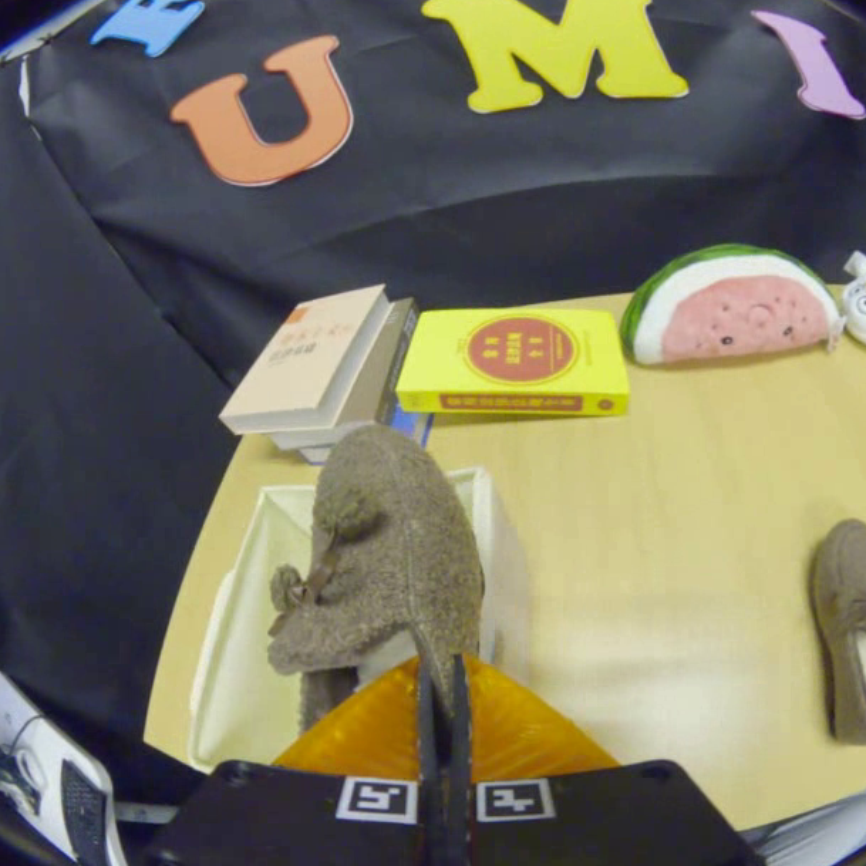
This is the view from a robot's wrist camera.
Question: From the camera's view, is the claim 'the watermelon-slice plush is not left of the yellow book' mistaken?
Answer: No

Question: If my eyes are on the watermelon-slice plush and I'm where the camera is, should I glance left or right to spot the yellow book?
Answer: Left

Question: If I push the white storage box seen at <243, 698> from its right side, will it move away from the centre or toward the centre of the photo?
Answer: Away from the centre

